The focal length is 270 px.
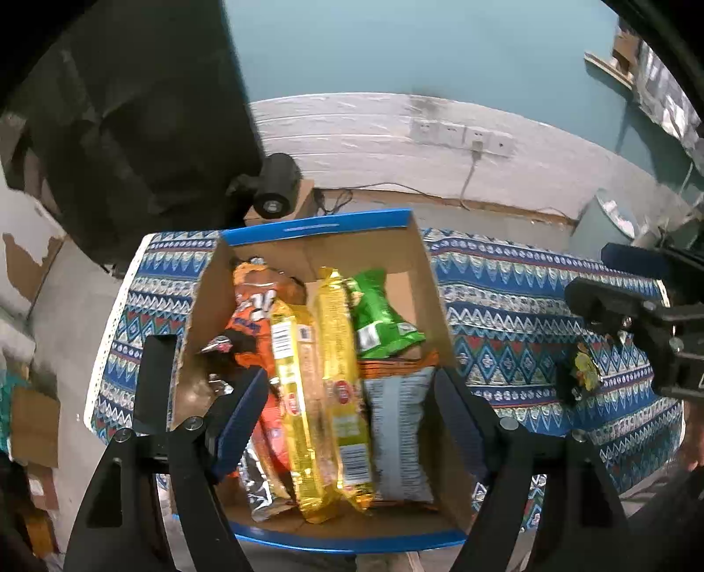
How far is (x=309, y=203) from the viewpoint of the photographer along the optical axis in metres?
0.894

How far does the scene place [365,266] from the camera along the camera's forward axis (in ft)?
1.147

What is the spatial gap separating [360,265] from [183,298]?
0.928 ft

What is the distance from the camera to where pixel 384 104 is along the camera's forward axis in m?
0.646

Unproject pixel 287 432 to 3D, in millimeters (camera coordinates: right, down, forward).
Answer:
(-56, 122, 215)

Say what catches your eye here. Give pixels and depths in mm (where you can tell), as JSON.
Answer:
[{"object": "snack packets", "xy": [334, 374], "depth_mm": 222}, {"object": "cardboard box", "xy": [409, 247]}]

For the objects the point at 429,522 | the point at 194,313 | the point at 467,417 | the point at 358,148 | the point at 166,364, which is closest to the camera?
the point at 467,417

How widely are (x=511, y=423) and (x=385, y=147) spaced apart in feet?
2.923

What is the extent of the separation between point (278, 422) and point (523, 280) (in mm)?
370

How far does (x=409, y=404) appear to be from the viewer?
0.671 ft

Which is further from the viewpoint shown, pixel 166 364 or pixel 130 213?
pixel 130 213

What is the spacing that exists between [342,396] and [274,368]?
0.074 meters

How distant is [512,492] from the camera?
4.3 cm

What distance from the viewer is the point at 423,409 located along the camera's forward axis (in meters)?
0.204

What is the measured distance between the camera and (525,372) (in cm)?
28.3

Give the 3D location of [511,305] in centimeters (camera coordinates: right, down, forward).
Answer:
(22.1, 1.2, 32.4)

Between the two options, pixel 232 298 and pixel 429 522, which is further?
pixel 232 298

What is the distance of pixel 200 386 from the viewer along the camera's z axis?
21.8 centimetres
